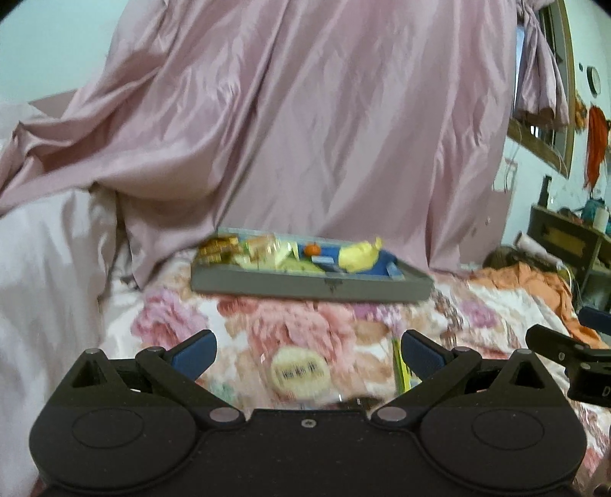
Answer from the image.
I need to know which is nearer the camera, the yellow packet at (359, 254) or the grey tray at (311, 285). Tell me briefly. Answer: the grey tray
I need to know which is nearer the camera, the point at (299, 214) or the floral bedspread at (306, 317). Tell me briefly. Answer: the floral bedspread at (306, 317)
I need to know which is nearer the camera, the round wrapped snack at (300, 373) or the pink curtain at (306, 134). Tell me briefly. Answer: the round wrapped snack
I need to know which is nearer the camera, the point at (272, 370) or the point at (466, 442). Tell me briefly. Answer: the point at (466, 442)
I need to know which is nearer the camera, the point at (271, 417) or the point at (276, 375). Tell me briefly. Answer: the point at (271, 417)
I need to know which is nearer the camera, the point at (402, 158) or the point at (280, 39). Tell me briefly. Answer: the point at (280, 39)
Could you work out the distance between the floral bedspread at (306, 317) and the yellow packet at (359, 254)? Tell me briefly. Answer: About 279 mm, straight-line.
